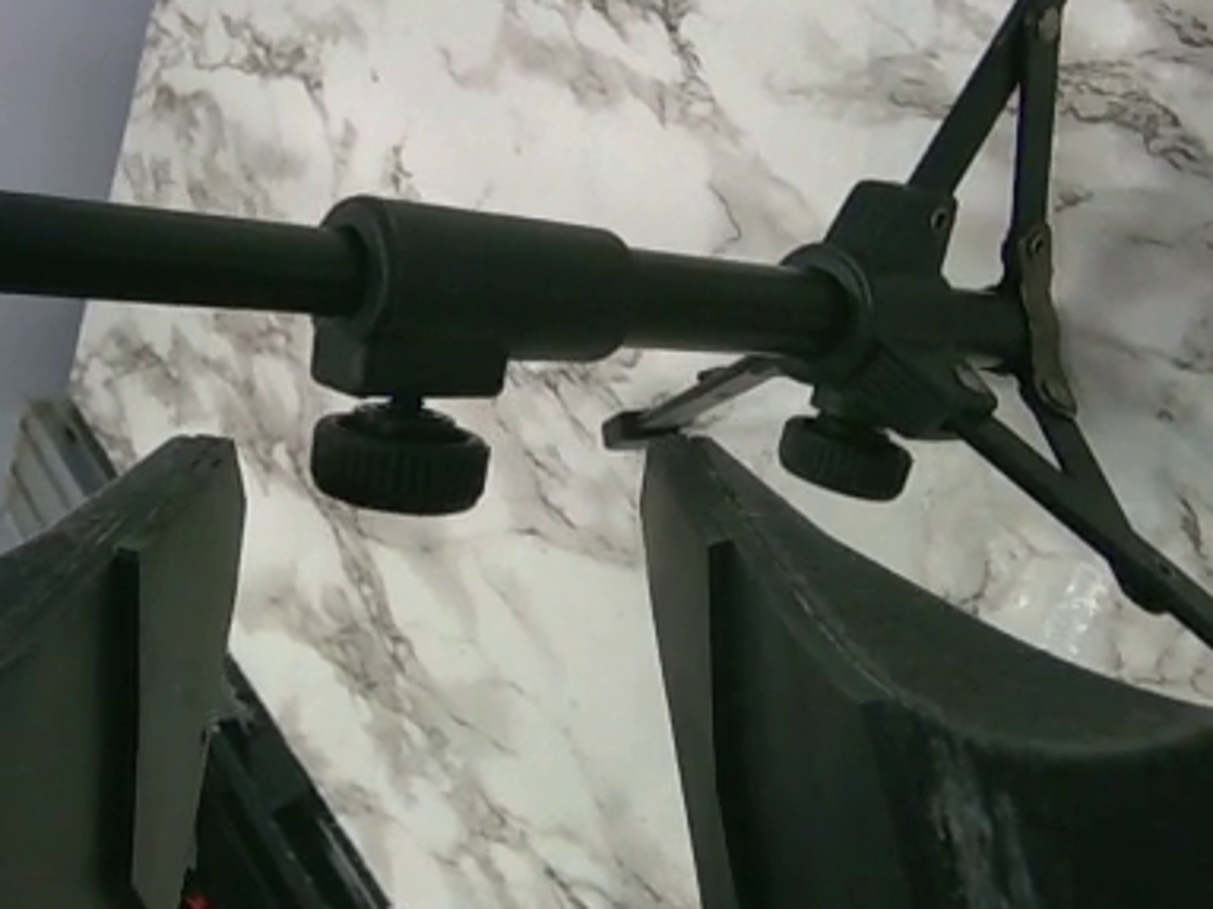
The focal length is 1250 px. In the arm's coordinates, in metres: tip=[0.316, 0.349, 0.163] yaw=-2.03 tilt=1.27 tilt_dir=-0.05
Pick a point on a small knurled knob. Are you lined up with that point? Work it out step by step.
Small knurled knob: at (403, 460)
Where the gripper would land if it went straight down: (442, 465)
Offset right in the image ≈ 0.000 m
Offset up in the image ≈ 0.001 m
Image right, in the arm's axes = (cos(yaw), sin(yaw)) = (cos(-2.03), sin(-2.03)) = (-0.443, -0.896)
Image up, in the arm's axes = (-sin(yaw), cos(yaw)) = (0.896, -0.443)
Move = offset right × image right + offset up × image up = 0.000 × (-0.443, -0.896) + 0.001 × (0.896, -0.443) = (0.001, 0.000) m
New position = tip + move = (0.316, 0.349) + (0.001, 0.000) = (0.317, 0.349) m
Distance to move = √(0.001² + 0.000²) = 0.001 m
Lined up (within 0.02 m)? 0.001 < 0.02, so yes
